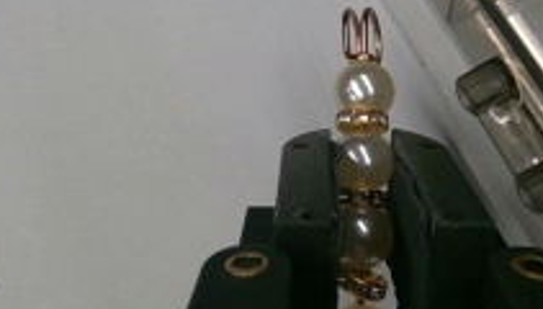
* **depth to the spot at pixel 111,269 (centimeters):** 14.5
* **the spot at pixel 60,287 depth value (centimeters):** 14.7
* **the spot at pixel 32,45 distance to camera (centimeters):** 16.7
